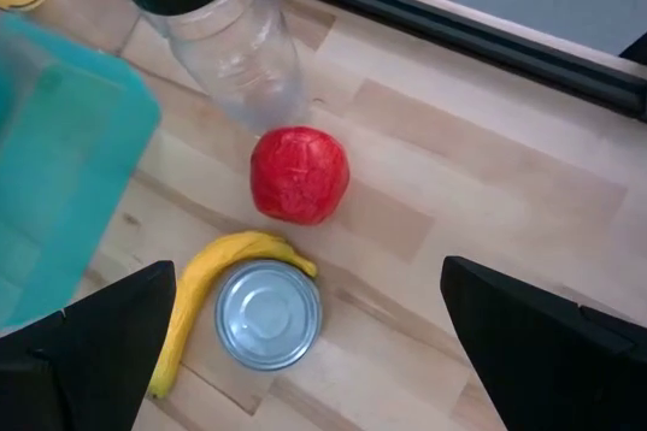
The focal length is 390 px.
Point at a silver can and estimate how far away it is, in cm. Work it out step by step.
Position in the image: (268, 301)
Edge pixels: (268, 260), (268, 370)
Apparent span = 370 − 260 = 110 px
Physical span ≈ 8.5 cm
Depth = focal length × physical span ÷ apparent span = 390 × 8.5 ÷ 110 = 30.1 cm
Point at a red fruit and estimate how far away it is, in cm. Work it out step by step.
Position in the image: (300, 172)
Edge pixels: (251, 175), (348, 175)
Apparent span = 348 − 251 = 97 px
Physical span ≈ 7.3 cm
Depth = focal length × physical span ÷ apparent span = 390 × 7.3 ÷ 97 = 29.4 cm
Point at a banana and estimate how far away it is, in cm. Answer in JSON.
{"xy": [252, 244], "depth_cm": 32.4}
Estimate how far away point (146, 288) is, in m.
0.087
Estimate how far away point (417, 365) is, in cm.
30.8
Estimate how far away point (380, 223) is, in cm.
33.3
